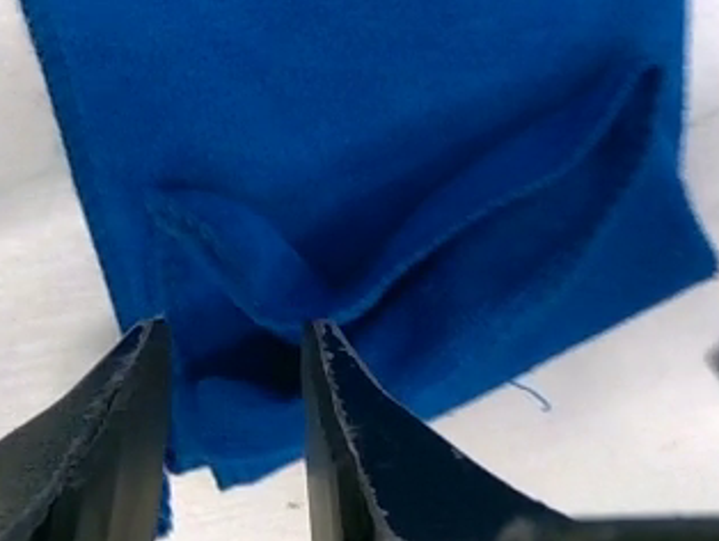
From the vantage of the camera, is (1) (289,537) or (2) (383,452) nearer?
(2) (383,452)

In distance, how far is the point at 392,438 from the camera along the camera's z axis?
3.80 inches

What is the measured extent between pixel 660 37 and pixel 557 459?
13.8 cm

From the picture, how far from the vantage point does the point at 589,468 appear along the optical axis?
0.989ft

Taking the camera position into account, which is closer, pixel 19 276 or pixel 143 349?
pixel 143 349

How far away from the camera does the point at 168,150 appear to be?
18.2 centimetres

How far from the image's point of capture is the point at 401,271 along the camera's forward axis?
19.9 cm

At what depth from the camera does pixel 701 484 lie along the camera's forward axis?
0.33 m

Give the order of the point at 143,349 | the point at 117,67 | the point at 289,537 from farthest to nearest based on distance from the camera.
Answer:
1. the point at 289,537
2. the point at 117,67
3. the point at 143,349

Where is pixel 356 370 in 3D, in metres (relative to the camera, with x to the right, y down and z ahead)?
(-0.001, 0.013, 0.121)

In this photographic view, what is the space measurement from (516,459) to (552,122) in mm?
117

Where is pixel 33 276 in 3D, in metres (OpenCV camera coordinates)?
(-0.070, 0.001, 0.188)

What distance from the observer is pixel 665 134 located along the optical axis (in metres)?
0.23

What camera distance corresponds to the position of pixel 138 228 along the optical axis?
7.43 inches

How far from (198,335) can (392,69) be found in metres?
0.07

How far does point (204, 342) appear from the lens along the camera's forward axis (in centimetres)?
20.1

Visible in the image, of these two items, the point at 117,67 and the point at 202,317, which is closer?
the point at 117,67

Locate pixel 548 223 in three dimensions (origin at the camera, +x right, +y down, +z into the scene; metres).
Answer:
(0.042, -0.011, 0.203)

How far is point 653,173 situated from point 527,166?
0.120ft

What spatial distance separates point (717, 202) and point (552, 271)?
9.0 centimetres

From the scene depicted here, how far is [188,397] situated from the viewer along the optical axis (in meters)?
0.20

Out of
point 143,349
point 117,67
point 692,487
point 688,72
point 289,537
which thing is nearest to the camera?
point 143,349

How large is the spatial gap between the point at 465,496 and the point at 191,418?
0.427 feet
